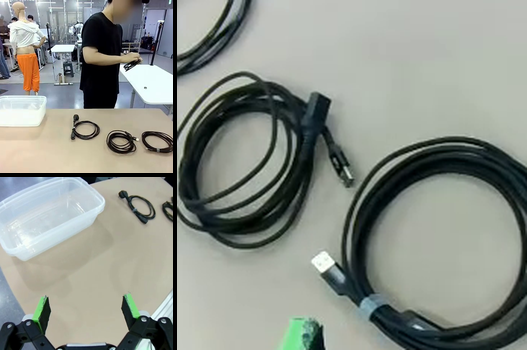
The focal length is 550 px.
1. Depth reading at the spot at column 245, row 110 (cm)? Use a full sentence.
Measured from the camera, the spot at column 245, row 110 is 48 cm away.
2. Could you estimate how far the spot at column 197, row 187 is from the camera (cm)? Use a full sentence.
Along the camera's viewing axis, the spot at column 197, row 187 is 47 cm out.
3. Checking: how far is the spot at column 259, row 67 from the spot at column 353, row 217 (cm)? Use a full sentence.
The segment joining the spot at column 259, row 67 and the spot at column 353, row 217 has a length of 18 cm.
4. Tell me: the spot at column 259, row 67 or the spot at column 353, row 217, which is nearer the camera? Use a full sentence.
Between the spot at column 259, row 67 and the spot at column 353, row 217, the lens is nearest to the spot at column 353, row 217.
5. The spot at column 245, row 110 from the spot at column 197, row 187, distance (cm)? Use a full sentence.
Taking depth into account, the spot at column 245, row 110 and the spot at column 197, row 187 are 8 cm apart.
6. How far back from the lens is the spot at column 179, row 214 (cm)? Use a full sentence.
From where the picture was taken, the spot at column 179, row 214 is about 46 cm away.
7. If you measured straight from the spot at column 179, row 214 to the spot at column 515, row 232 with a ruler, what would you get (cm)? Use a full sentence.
The distance separating the spot at column 179, row 214 and the spot at column 515, row 232 is roughly 28 cm.
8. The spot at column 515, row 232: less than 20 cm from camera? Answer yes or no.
no
